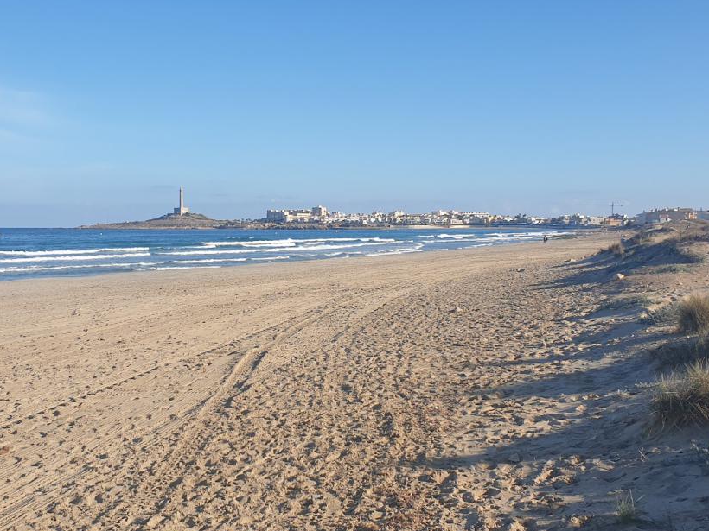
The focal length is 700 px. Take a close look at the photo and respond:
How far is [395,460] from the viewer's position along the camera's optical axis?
618cm

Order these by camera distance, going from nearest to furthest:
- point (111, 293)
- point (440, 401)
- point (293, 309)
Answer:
point (440, 401) < point (293, 309) < point (111, 293)

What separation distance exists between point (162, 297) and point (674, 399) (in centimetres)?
1596

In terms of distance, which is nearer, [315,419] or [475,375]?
[315,419]

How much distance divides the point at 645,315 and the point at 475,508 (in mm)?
7579

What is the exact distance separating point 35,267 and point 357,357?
92.1ft

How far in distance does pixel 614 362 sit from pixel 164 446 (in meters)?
5.61

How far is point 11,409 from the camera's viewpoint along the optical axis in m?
7.97

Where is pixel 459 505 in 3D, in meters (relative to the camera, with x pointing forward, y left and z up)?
(5.15, -0.75, -1.74)

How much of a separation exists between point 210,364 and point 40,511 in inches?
213

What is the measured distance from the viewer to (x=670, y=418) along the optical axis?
19.4 feet

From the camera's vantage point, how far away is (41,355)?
11.2 m

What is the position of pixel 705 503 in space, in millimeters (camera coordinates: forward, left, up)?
(4544, -2147, -1475)

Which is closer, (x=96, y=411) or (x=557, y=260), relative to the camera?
(x=96, y=411)

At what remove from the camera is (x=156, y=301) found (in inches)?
732

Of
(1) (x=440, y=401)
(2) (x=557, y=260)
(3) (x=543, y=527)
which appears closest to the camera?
(3) (x=543, y=527)

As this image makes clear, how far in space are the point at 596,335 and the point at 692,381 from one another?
521 cm

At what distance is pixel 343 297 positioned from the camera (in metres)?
19.7

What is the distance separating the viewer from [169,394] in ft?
28.7

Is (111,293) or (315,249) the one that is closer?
(111,293)

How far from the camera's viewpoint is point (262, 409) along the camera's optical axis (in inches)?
313

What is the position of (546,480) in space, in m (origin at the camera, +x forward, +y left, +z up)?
(5.46, -1.45, -1.64)

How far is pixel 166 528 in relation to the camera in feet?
16.0
